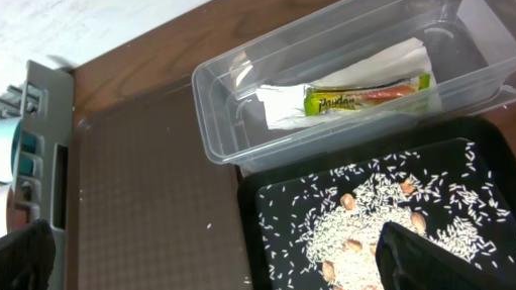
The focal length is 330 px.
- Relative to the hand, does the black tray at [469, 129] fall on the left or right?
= right
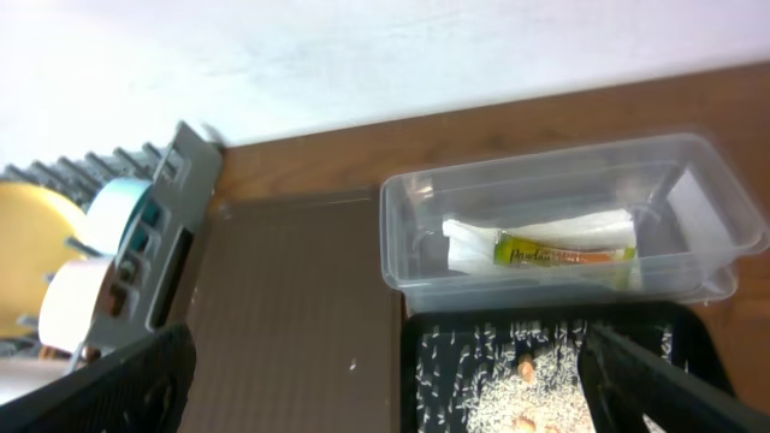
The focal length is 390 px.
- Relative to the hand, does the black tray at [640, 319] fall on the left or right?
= right
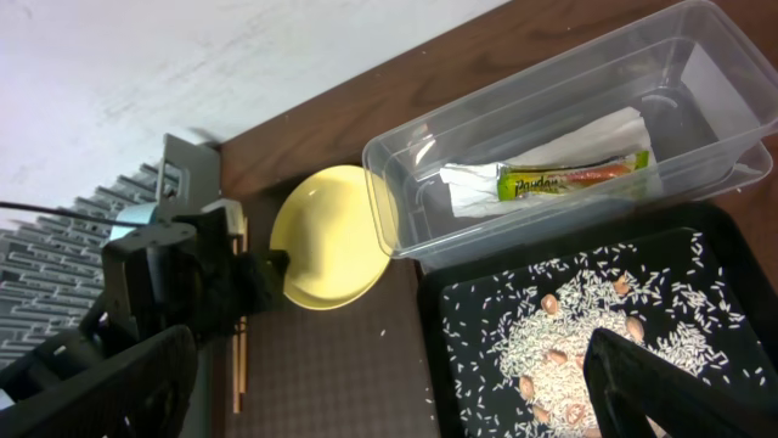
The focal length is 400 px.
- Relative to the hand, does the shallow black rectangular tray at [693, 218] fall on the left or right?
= right
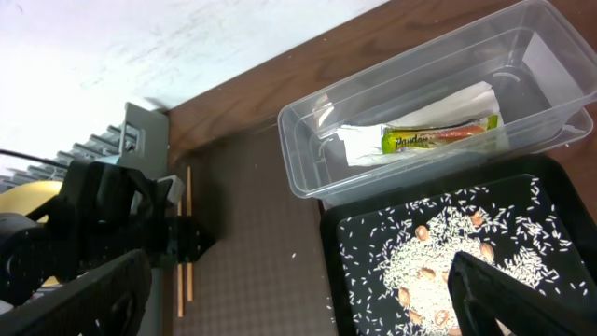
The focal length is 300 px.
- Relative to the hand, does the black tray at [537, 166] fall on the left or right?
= right
